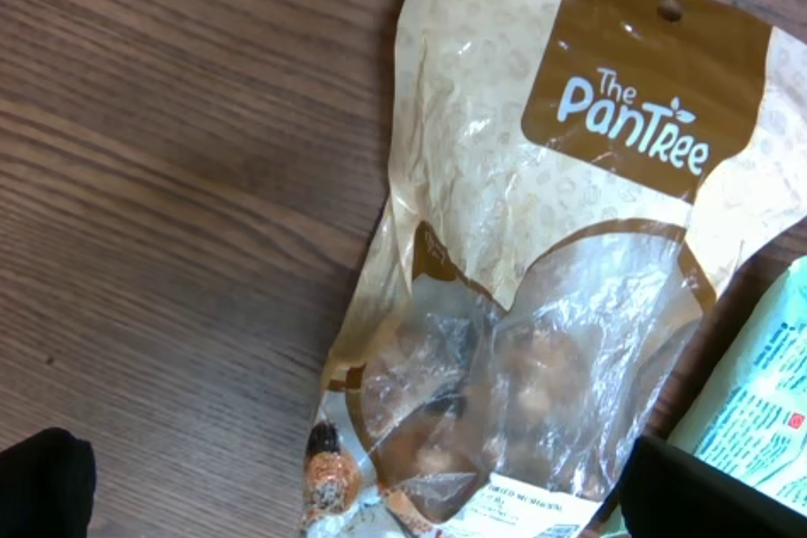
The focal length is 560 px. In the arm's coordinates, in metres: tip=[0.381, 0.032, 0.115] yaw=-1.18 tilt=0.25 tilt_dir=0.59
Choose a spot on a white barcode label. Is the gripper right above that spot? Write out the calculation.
White barcode label: pixel (525, 520)
Spot straight below the gripper: (360, 295)
Error right in the picture ≈ 0.058 m
Error up in the picture ≈ -0.069 m
Picture right, in the arm's axes = (cos(yaw), sin(yaw)) = (cos(-1.18), sin(-1.18)) = (0.381, -0.925)
Picture up, in the arm's axes = (-sin(yaw), cos(yaw)) = (0.925, 0.381)
Move = error right × picture right + error up × picture up = 0.058 × (0.381, -0.925) + (-0.069) × (0.925, 0.381) = (-0.042, -0.080) m
New position = tip + move = (0.381, 0.032) + (-0.042, -0.080) = (0.339, -0.048) m
Length of the move = √((-0.042)² + (-0.080)²) = 0.090 m
Lined up (within 0.02 m)? 0.090 ≥ 0.02, so no
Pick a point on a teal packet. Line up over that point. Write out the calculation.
Teal packet: pixel (785, 421)
Spot straight below the gripper: (360, 295)
Error right in the picture ≈ 0.147 m
Error up in the picture ≈ -0.037 m
Picture right, in the arm's axes = (cos(yaw), sin(yaw)) = (cos(-1.18), sin(-1.18)) = (0.381, -0.925)
Picture up, in the arm's axes = (-sin(yaw), cos(yaw)) = (0.925, 0.381)
Move = error right × picture right + error up × picture up = 0.147 × (0.381, -0.925) + (-0.037) × (0.925, 0.381) = (0.022, -0.150) m
New position = tip + move = (0.381, 0.032) + (0.022, -0.150) = (0.403, -0.118) m
Length of the move = √(0.022² + (-0.150)²) = 0.152 m
Lined up already (within 0.02 m)? 0.152 ≥ 0.02, so no
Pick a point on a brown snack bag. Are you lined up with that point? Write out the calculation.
Brown snack bag: pixel (623, 121)
Spot straight below the gripper: (360, 295)
Error right in the picture ≈ 0.076 m
Error up in the picture ≈ 0.062 m
Picture right, in the arm's axes = (cos(yaw), sin(yaw)) = (cos(-1.18), sin(-1.18)) = (0.381, -0.925)
Picture up, in the arm's axes = (-sin(yaw), cos(yaw)) = (0.925, 0.381)
Move = error right × picture right + error up × picture up = 0.076 × (0.381, -0.925) + 0.062 × (0.925, 0.381) = (0.086, -0.047) m
New position = tip + move = (0.381, 0.032) + (0.086, -0.047) = (0.467, -0.015) m
Length of the move = √(0.086² + (-0.047)²) = 0.098 m
Lined up (within 0.02 m)? 0.098 ≥ 0.02, so no
